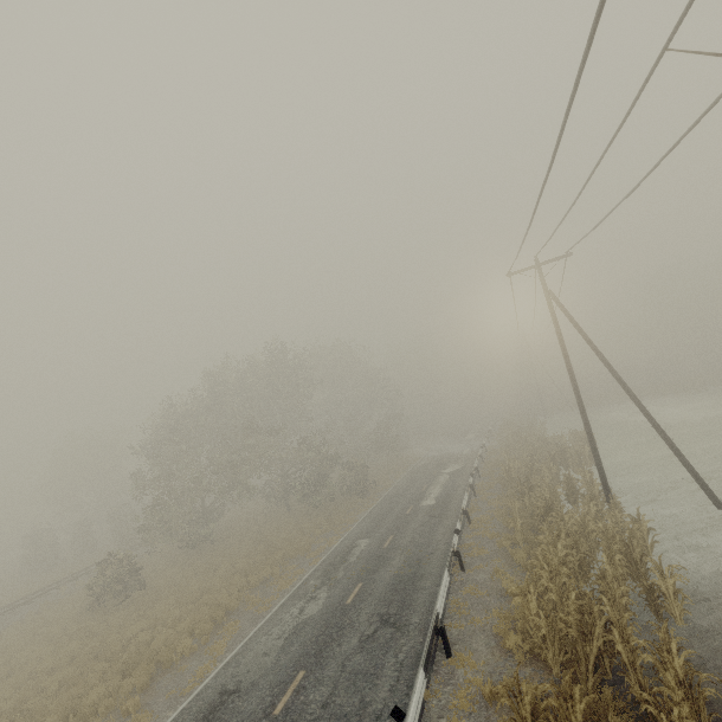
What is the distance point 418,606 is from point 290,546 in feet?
42.2

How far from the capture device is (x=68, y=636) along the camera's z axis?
61.6ft

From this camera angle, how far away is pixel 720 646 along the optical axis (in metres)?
8.90

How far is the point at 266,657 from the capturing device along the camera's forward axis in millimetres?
12496

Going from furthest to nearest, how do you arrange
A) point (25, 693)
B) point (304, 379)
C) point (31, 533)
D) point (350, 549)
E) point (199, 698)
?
point (31, 533) → point (304, 379) → point (350, 549) → point (25, 693) → point (199, 698)

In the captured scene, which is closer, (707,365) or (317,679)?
(317,679)

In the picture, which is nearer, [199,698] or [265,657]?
[199,698]

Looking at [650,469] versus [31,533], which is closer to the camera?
[650,469]

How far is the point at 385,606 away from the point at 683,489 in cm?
1597

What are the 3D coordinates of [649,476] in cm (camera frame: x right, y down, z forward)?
(1649, 666, 2146)

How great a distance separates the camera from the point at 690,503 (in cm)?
1675

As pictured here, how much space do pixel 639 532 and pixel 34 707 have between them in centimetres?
2215

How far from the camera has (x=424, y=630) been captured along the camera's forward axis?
38.9ft

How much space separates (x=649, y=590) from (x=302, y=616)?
38.2 feet

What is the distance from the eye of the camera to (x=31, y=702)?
44.8 feet

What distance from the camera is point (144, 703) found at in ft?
40.0

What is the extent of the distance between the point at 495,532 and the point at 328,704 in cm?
1144

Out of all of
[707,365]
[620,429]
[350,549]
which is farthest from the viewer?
[707,365]
